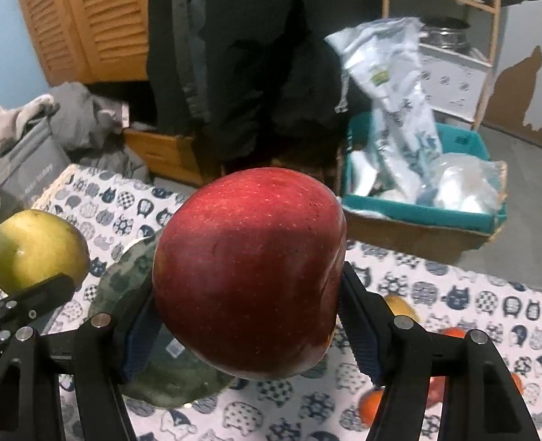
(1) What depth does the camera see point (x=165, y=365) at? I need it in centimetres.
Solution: roughly 30.3cm
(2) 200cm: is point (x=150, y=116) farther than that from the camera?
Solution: nope
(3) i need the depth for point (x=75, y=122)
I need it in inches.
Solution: roughly 26.2in
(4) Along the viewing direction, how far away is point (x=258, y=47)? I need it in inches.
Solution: roughly 16.8in
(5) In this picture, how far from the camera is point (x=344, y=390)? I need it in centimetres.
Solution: roughly 27.2cm
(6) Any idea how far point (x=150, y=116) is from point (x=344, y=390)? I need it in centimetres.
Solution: roughly 102.9cm
